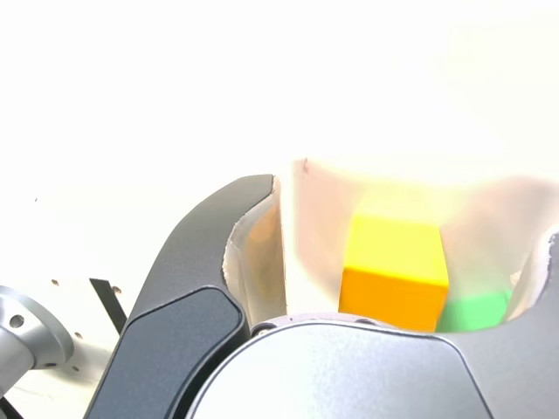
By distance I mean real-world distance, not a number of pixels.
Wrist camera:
Question: Please determine how far apart the spot at pixel (514, 128) and the spot at pixel (98, 326) are.
Answer: 32.8 cm.

Question: Compute the depth of the spot at pixel (456, 312) in camera coordinates.
Answer: 17.4 cm.

Question: From the camera, how far is the spot at pixel (512, 90)?
Answer: 12.5 cm.

